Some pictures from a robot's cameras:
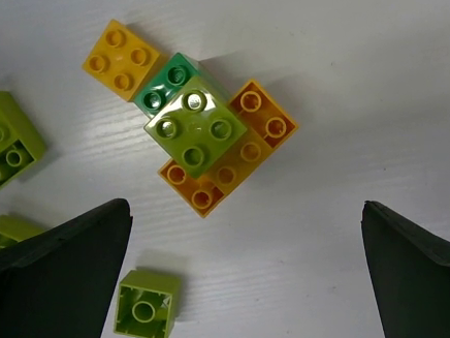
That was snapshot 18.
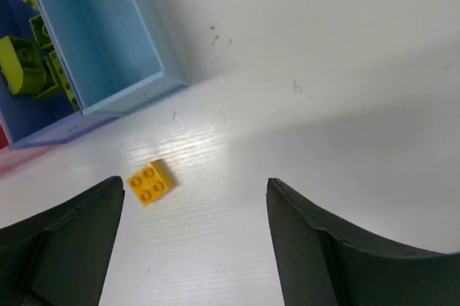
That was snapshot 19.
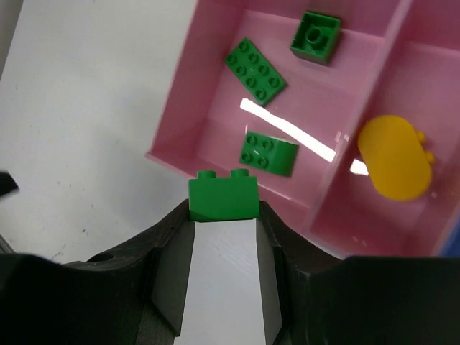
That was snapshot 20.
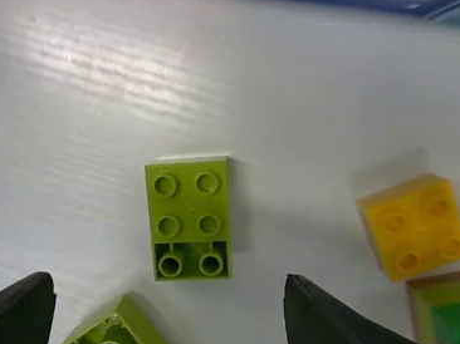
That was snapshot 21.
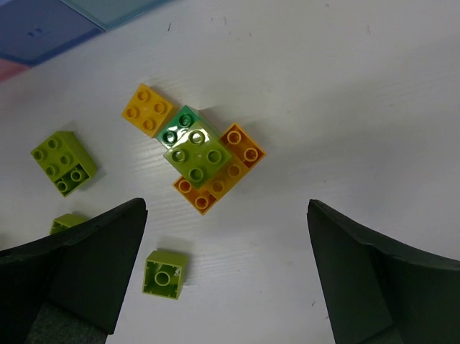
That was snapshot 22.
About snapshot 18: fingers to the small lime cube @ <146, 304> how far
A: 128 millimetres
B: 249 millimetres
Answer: A
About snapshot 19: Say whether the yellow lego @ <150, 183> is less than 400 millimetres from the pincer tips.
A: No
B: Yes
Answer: B
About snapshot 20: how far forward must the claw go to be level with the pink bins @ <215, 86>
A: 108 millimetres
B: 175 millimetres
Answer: B
